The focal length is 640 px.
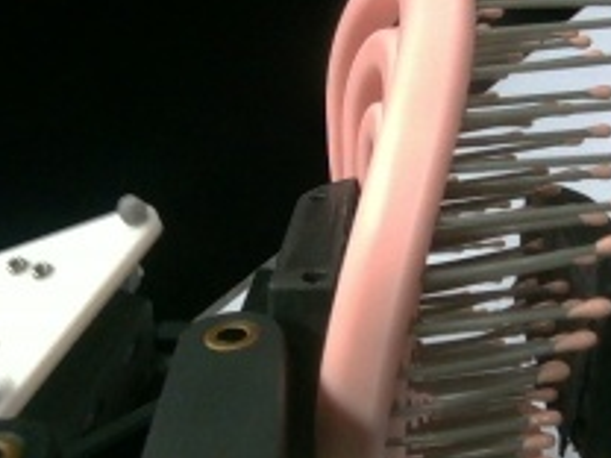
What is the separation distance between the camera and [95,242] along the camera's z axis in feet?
0.541

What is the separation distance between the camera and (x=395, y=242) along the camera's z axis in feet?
0.212

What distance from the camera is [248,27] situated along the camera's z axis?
1.082 meters

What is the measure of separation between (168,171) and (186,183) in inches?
1.56

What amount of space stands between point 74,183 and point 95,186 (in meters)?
0.033

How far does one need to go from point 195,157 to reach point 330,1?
365 mm

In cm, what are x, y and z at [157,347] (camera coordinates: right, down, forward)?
(-4.2, 3.4, 19.3)

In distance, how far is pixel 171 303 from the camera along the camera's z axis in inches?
49.65

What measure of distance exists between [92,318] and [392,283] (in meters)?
0.110

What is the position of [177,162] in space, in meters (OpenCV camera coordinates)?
(-0.217, -0.116, 1.135)

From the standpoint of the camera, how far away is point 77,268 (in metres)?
0.161

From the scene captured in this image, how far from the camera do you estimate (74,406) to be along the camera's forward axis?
0.150m

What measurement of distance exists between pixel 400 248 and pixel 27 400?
0.108 m

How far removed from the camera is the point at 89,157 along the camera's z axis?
3.497ft

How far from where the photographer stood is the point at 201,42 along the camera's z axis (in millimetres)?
1060

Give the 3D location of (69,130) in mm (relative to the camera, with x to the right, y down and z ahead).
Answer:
(-364, -155, 1034)

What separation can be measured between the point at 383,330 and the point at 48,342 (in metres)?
0.103

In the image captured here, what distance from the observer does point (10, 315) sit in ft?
0.506
